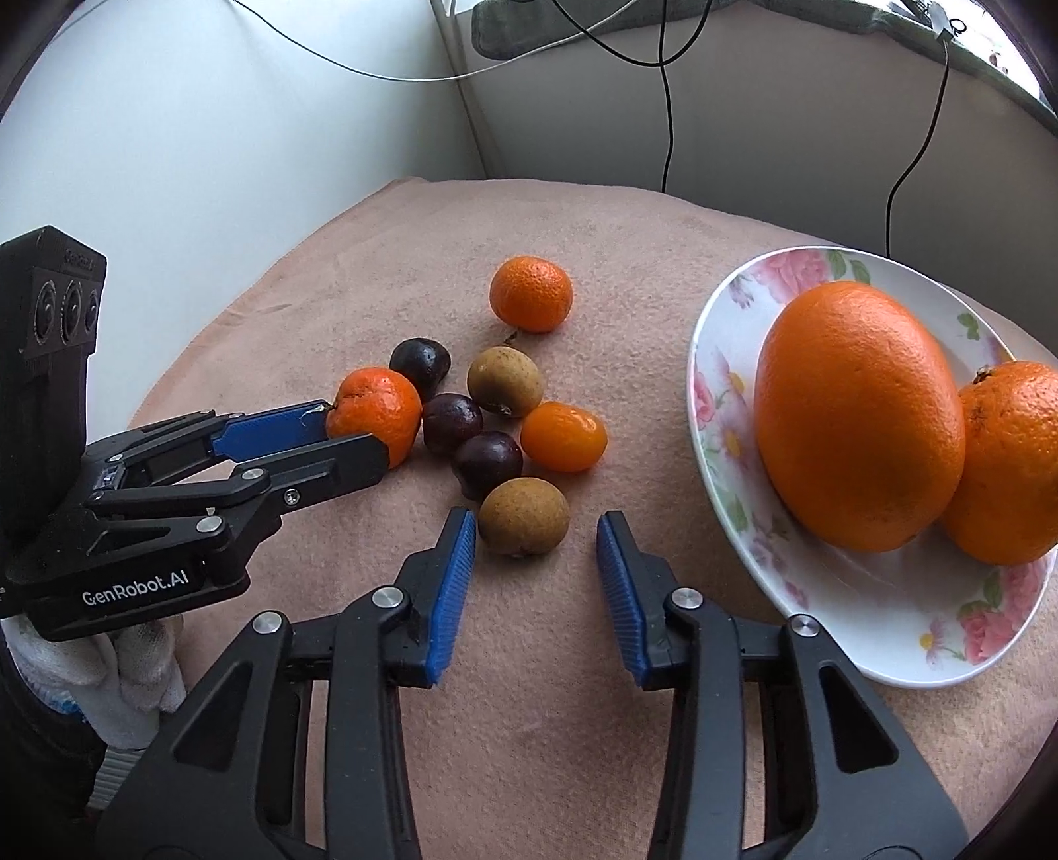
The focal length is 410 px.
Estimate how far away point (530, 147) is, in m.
0.42
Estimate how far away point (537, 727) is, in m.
0.09
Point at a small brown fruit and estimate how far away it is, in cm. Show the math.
Position in the image: (504, 380)
Endpoints: (469, 371), (543, 390)
Apparent size = √((543 − 469)² + (390 − 371)²) = 76 px
Actual size ≈ 2.9 cm
Depth = focal length × actual size ÷ apparent size = 410 × 2.9 ÷ 76 = 15.6 cm
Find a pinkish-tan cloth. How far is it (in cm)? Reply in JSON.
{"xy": [537, 747], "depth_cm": 8.6}
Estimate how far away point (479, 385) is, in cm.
15.2
